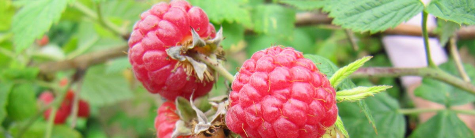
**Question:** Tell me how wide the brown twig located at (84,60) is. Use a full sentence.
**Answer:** To fit around the brown twig located at (84,60), the fingers should spread 4 millimeters.

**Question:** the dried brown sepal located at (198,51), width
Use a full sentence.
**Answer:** The dried brown sepal located at (198,51) is approximately 12 millimeters in width.

